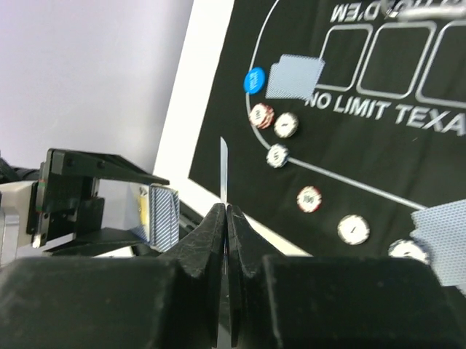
Input: Looking at the picture, what's the actual width of the white chip at (285, 126)?
Output: Something like 0.043 meters.
Input: the depth at the blue disc at (255, 80)?
Output: Looks like 0.551 meters.
